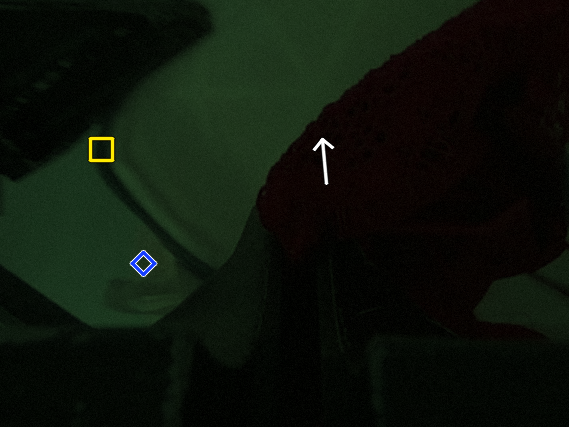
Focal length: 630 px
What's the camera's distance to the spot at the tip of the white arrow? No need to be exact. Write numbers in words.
Twelve centimetres.
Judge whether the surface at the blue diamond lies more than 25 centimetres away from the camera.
Yes.
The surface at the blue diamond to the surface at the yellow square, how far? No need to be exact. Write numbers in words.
Twenty-three centimetres.
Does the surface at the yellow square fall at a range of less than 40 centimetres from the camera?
Yes.
